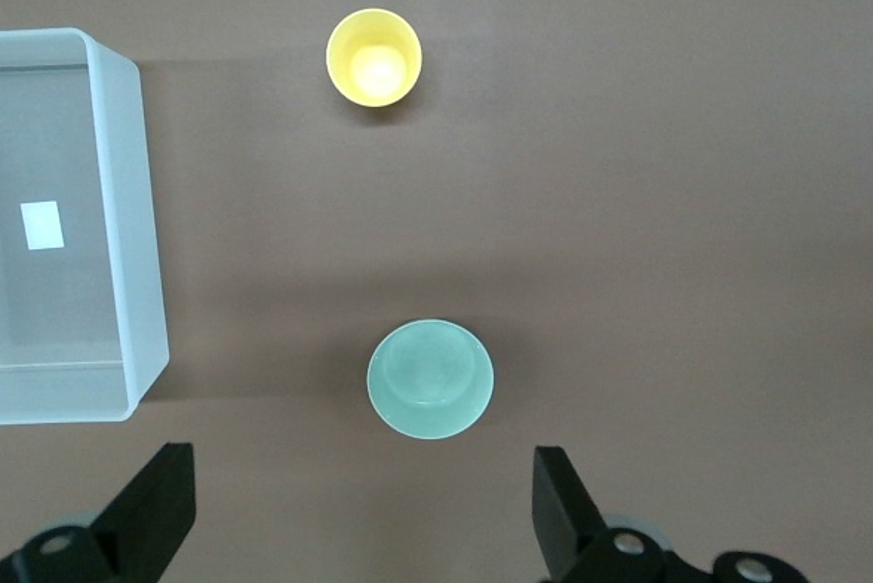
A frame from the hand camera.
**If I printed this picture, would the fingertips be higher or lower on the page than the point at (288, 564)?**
higher

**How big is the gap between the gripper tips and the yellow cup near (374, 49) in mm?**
443

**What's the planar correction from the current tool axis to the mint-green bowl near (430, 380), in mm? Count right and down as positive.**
[38, 122]

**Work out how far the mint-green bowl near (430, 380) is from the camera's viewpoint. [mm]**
594

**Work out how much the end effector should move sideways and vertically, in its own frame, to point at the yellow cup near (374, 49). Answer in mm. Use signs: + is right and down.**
[-18, -205]

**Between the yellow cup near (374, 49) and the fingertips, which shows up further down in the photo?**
the fingertips

